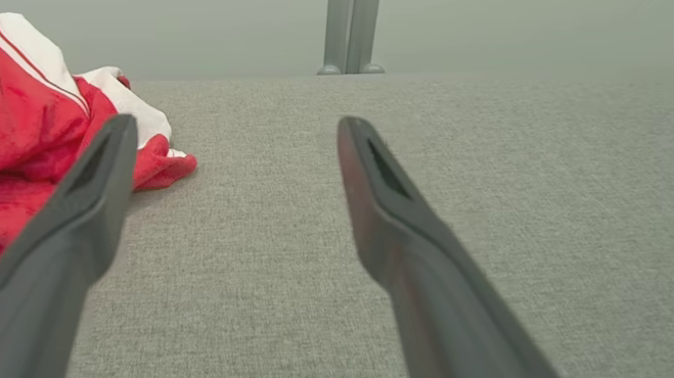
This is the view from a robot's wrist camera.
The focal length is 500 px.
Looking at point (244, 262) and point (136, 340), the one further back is point (244, 262).
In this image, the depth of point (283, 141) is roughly 36 cm.
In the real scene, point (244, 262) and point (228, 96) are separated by 19 cm, point to point.
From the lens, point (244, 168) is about 33 cm away.
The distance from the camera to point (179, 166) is 31 cm.
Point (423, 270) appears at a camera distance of 8 cm.
